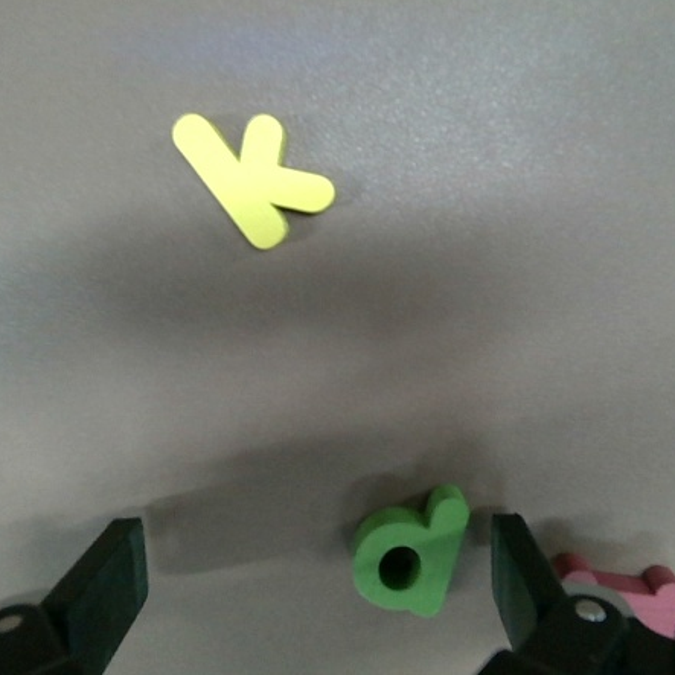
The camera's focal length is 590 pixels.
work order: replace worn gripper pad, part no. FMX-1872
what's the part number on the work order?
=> FMX-1872
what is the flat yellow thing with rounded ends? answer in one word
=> letter
I need the distance between the fingertips and the green letter at (412, 555). Give it in centimeters. Use a full sentence.
=> The distance separating the green letter at (412, 555) from the fingertips is 2.9 centimetres.
how should the end effector move to reach the pink letter at (622, 591), relative to itself
Give it in centimeters. Use a full sentence.
=> To land the fingertips on the pink letter at (622, 591), translate the gripper 7.5 centimetres right, 0.7 centimetres down and 2.2 centimetres back.
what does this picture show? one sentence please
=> a robot gripper's dark fingers reach over a plain grey surface with a few colourful toy pieces lying on it.
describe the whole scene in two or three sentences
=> a plain grey surface is seen from above with a few colourful pieces scattered on it. two dark gripper fingers come in from the bottom corners, and soft shadows fall across the surface.
